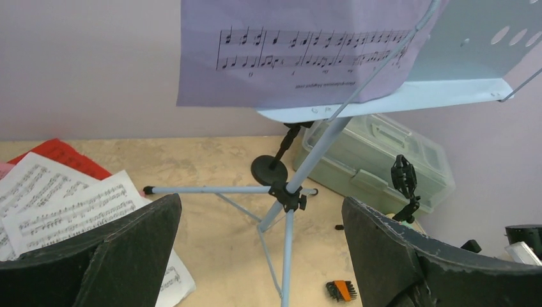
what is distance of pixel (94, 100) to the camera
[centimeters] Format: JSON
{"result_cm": 58.4}
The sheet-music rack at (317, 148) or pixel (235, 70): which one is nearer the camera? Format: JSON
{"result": "pixel (235, 70)"}
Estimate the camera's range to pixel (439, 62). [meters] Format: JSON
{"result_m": 0.280}
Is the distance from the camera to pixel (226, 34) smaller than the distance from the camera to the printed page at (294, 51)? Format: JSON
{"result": true}
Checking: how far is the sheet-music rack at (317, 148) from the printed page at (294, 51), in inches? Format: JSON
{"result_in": 10.0}
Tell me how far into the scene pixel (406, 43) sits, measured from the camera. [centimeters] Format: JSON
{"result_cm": 21.9}
